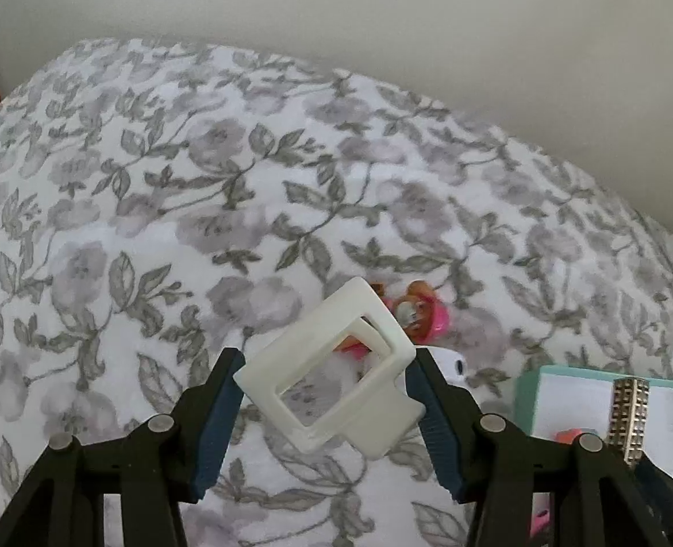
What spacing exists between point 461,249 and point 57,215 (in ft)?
1.255

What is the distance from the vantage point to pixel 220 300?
0.247 m

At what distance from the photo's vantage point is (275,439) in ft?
0.676

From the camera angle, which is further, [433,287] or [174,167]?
[174,167]

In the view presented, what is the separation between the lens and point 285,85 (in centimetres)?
38.2

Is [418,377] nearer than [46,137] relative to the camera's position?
Yes

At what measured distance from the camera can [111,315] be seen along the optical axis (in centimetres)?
22.8

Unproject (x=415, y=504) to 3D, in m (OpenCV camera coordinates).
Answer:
(0.053, 0.152, 0.193)

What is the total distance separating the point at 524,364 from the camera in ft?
0.810

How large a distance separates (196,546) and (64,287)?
22.6 cm

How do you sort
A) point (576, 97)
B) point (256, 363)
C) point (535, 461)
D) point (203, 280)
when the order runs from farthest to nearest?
point (576, 97) → point (203, 280) → point (256, 363) → point (535, 461)

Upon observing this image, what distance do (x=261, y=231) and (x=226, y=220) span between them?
3.1 centimetres

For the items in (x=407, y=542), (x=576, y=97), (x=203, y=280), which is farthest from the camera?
(x=576, y=97)

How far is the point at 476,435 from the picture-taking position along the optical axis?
0.074 metres

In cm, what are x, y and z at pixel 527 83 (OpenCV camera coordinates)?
(24.8, -24.1, 35.6)

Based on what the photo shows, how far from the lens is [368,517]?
0.187 metres

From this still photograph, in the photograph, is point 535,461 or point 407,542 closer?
point 535,461

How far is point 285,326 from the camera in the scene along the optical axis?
9.57 inches

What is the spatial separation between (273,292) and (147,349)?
102 mm

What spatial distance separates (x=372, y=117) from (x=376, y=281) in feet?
0.668

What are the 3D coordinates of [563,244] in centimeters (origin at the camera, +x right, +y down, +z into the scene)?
(23.4, -2.8, 30.8)

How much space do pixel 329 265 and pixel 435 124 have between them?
22.7 cm

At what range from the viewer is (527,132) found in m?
0.403
